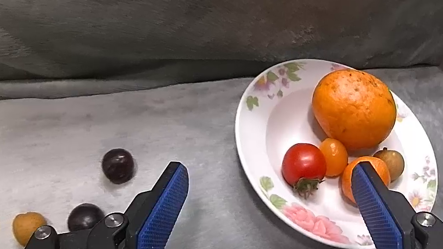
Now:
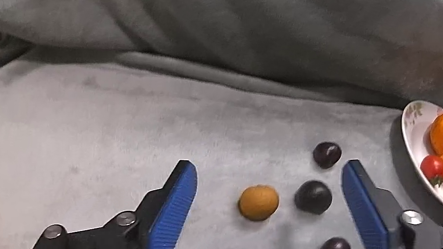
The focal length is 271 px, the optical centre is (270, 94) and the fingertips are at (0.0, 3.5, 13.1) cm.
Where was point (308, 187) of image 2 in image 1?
[75, 213]
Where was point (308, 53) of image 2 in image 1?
[86, 40]
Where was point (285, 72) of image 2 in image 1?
[87, 66]
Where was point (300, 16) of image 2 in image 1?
[46, 4]
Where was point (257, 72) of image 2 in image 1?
[63, 74]
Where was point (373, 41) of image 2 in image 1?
out of view
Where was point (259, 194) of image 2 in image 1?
[18, 224]
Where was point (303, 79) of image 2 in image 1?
[116, 68]
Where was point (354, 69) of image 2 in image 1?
[155, 42]
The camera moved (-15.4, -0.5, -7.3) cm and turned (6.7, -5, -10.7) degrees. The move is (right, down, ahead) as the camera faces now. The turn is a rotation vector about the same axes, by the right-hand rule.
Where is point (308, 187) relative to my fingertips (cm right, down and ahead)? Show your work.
In image 1: (75, 213)
Lens distortion: too large to triangulate
Estimated depth ≈ 19.5 cm
Right of the camera ≈ 2.9 cm
Down from the camera ≈ 7.0 cm
Offset = (right, down, depth) − fingertips = (2.9, 7.0, 19.5) − (0.0, 3.5, 13.1) = (2.9, 3.5, 6.4) cm
If I closed now, would that point be between the fingertips? no
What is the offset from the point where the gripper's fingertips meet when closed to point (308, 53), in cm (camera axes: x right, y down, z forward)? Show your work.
In image 1: (86, 40)
Lens distortion: too large to triangulate
Estimated depth ≈ 25.6 cm
Right of the camera = (x − centre x) × depth / focal length = (308 − 270) × 25.6 / 271 = 3.6 cm
Down from the camera = (y − centre y) × depth / focal length = (53 − 94) × 25.6 / 271 = -3.9 cm
Offset = (right, down, depth) − fingertips = (3.6, -3.9, 25.6) − (0.0, 3.5, 13.1) = (3.6, -7.4, 12.5) cm
If I closed now, would that point be between the fingertips? no
